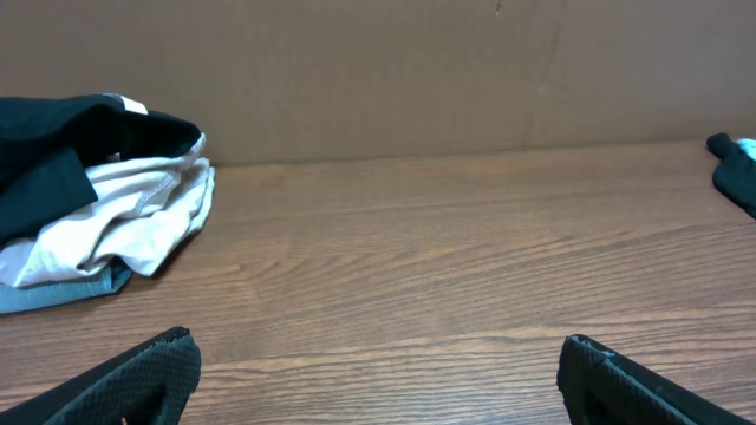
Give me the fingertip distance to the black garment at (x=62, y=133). Roughly 37cm.
